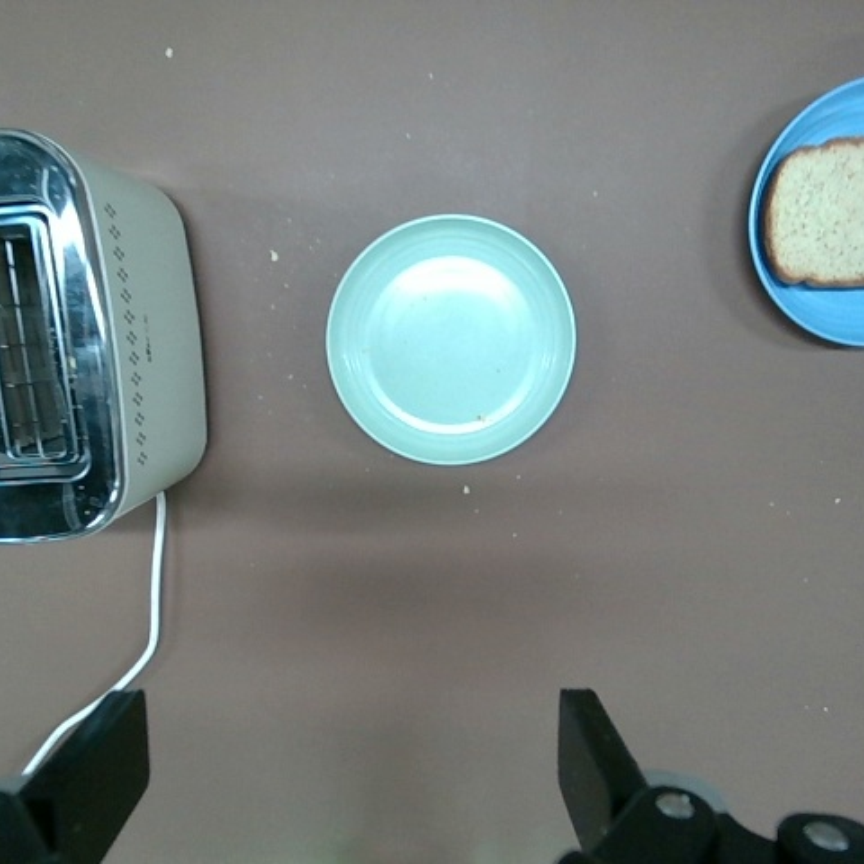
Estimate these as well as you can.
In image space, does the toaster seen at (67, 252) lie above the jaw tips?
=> yes
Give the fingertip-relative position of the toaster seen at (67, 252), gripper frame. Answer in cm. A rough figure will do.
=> 19 left / 15 up / 26 forward
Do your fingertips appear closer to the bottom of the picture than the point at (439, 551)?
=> yes
